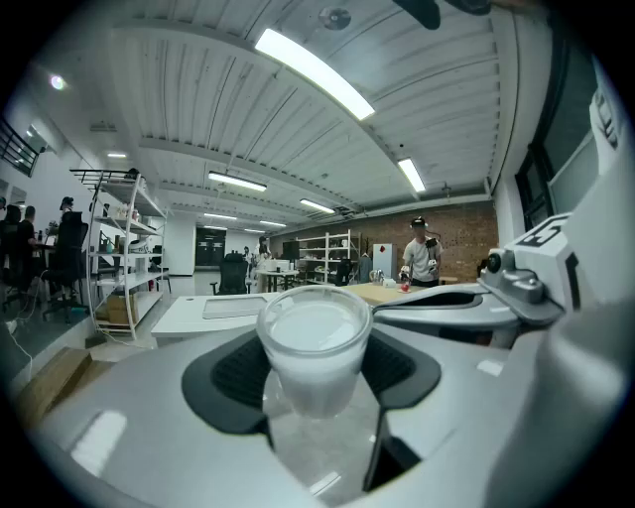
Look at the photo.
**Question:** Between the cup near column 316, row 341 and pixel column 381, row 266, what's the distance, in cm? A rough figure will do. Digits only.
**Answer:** 292

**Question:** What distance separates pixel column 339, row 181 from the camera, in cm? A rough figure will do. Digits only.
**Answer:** 237

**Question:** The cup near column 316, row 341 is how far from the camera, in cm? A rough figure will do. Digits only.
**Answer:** 7

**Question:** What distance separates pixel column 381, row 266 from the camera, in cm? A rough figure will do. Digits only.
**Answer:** 271

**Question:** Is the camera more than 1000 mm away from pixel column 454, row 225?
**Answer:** Yes

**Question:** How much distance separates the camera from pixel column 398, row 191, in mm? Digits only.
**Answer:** 2529

